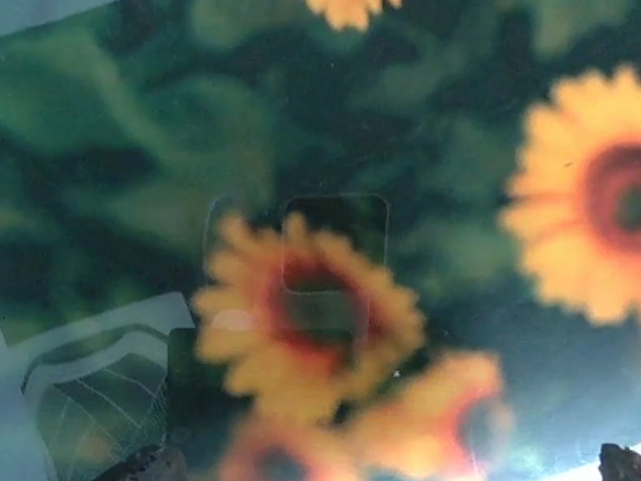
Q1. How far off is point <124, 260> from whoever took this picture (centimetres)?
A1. Its depth is about 13.5 centimeters.

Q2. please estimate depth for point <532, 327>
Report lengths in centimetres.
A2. Around 13.4 centimeters.

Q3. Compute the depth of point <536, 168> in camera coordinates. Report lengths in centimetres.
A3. That's 13.3 centimeters.

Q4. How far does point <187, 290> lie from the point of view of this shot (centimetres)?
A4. The depth is 13.5 centimeters.

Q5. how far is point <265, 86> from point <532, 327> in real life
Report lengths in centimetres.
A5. The distance is about 7.6 centimeters.

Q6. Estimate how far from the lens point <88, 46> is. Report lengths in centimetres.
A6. Close to 13.5 centimeters.

